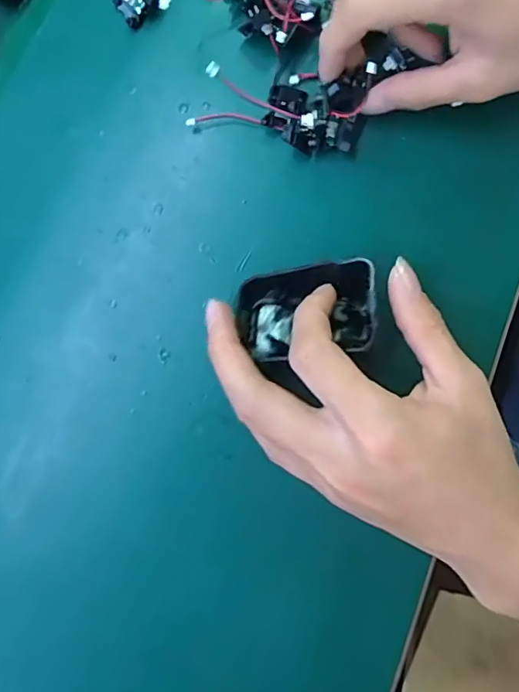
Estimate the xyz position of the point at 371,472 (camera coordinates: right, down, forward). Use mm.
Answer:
(44, 43, 214)

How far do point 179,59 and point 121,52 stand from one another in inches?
1.30

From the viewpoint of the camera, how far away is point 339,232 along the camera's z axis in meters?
0.268

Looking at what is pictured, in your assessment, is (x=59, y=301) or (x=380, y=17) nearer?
(x=380, y=17)

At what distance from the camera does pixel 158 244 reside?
0.273 metres

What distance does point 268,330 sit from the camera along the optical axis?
279 mm

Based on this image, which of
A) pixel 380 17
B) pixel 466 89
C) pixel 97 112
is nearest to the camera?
pixel 380 17

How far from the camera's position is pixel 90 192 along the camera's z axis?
0.275 metres

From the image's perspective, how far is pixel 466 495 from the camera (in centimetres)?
21.6

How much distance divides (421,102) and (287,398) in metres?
0.153

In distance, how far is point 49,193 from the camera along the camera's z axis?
27.8cm

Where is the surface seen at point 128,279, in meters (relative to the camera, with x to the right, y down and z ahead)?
(-0.067, -0.039, 0.276)

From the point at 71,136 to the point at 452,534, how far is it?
0.263 metres

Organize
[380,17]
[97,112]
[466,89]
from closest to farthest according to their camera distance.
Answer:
[380,17]
[466,89]
[97,112]

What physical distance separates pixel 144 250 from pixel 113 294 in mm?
27

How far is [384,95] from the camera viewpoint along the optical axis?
230 millimetres

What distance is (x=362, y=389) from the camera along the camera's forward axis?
0.213m

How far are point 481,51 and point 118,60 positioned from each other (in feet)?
0.636

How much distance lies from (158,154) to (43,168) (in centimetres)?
6.2

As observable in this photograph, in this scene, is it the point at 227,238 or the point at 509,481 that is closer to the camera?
the point at 509,481

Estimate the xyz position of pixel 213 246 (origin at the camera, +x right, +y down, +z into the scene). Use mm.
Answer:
(-24, -56, 273)

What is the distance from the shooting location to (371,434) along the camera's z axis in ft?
0.683

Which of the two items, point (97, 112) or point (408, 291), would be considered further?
point (97, 112)
